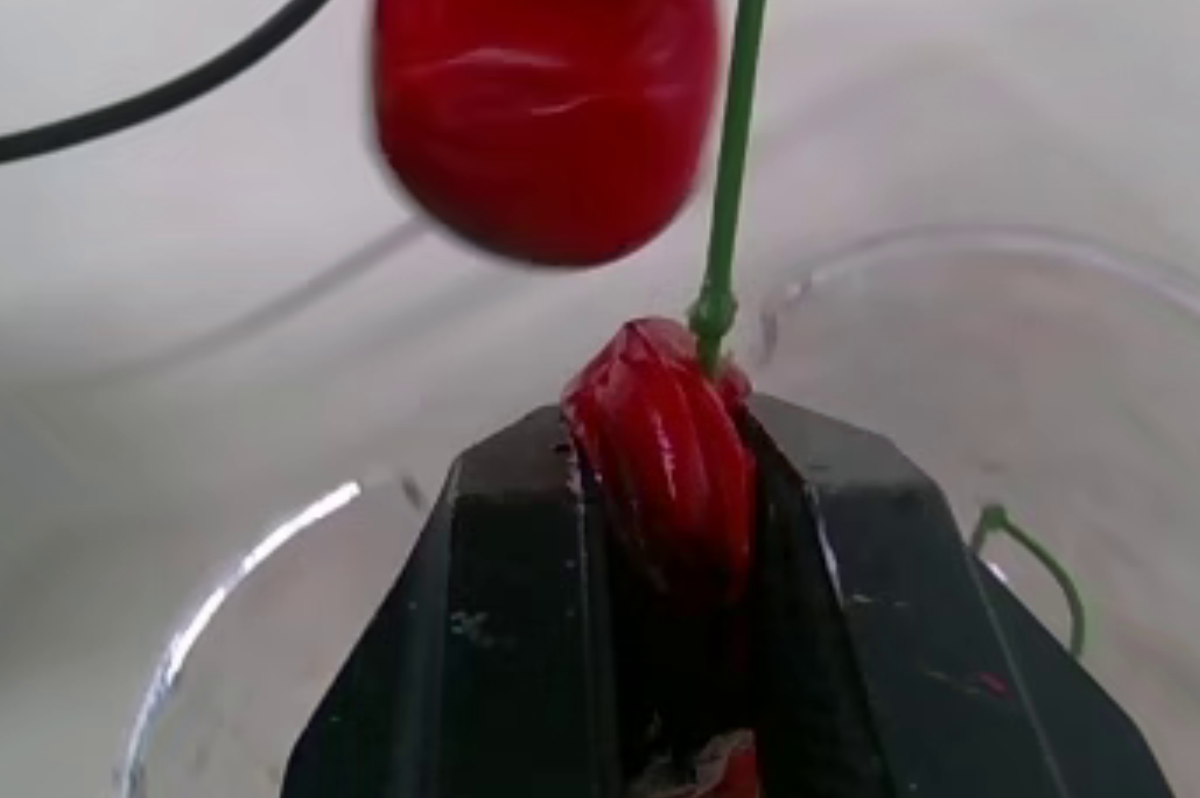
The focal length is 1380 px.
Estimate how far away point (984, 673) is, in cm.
6.4
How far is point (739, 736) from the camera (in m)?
0.085
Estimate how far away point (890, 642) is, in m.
0.065
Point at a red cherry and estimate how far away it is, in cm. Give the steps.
Position in the image: (544, 54)
Opposite edges: (376, 75), (718, 75)
Size in the image = 718 - 376 = 342 px
Physical size ≈ 2.4 cm
Depth = focal length * physical size / size in the image = 1380 * 2.4 / 342 = 9.7 cm
